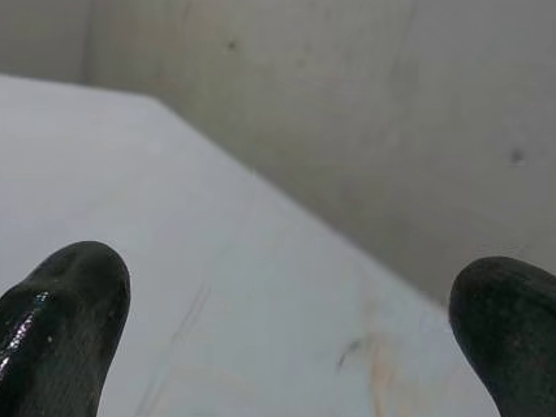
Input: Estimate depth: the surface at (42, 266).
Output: 88mm
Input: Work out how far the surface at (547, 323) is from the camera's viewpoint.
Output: 77mm
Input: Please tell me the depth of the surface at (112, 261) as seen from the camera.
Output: 98mm
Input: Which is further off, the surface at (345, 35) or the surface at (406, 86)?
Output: the surface at (345, 35)
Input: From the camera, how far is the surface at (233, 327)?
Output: 311mm
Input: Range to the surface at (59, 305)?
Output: 72mm
